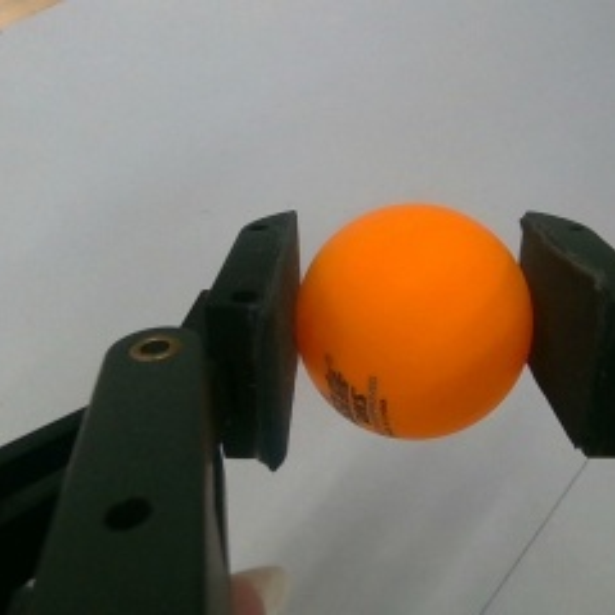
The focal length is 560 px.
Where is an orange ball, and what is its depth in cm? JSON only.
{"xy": [413, 321], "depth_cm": 9.6}
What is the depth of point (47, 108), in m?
0.227
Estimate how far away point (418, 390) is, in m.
0.098
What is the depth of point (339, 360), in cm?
10.1
